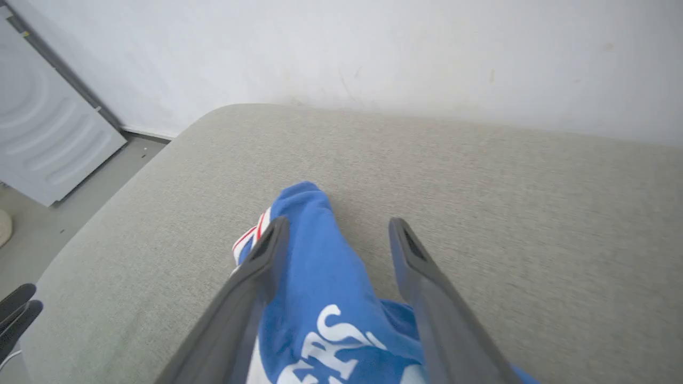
Between the surface at (360, 27) and the surface at (488, 242), the nearer to the camera turns out to be the surface at (488, 242).
The surface at (367, 160) sits 304 mm from the camera.
The depth of the surface at (459, 63) is 388 mm.
In terms of distance to the camera, between the surface at (132, 370) and the surface at (485, 37) the larger belongs to the surface at (485, 37).
